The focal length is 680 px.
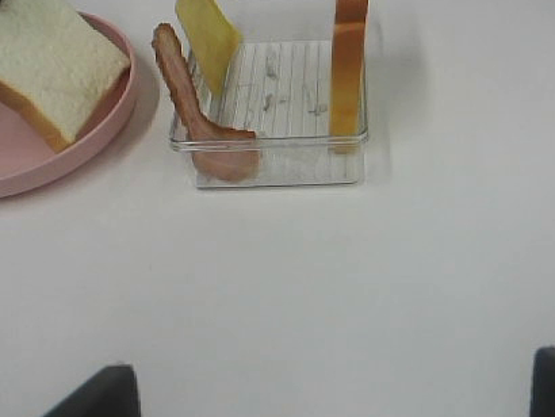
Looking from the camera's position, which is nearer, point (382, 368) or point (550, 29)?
point (382, 368)

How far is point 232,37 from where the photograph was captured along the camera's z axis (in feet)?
1.919

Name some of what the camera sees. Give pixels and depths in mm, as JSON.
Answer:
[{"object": "bench", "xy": [432, 264], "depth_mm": 420}]

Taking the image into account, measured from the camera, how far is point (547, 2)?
1.935 ft

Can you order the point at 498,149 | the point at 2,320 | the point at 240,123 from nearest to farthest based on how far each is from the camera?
1. the point at 2,320
2. the point at 498,149
3. the point at 240,123

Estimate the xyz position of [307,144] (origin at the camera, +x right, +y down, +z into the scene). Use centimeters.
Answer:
(2.0, -4.2, 44.7)

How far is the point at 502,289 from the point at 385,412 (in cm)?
10.8

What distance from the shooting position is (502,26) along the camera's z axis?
0.574 meters

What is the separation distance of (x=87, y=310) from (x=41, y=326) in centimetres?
2.8

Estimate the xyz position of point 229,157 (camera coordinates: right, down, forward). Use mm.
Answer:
(-32, -34, 464)

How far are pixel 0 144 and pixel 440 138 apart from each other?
0.331 meters

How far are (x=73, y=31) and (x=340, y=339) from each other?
0.323 metres

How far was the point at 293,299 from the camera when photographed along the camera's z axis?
41.6 centimetres

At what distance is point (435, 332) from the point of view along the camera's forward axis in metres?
0.388

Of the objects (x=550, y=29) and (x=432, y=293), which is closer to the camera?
(x=432, y=293)

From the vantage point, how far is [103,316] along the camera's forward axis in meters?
0.426

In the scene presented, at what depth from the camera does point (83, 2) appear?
2.184 ft

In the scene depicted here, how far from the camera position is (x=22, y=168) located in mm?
514
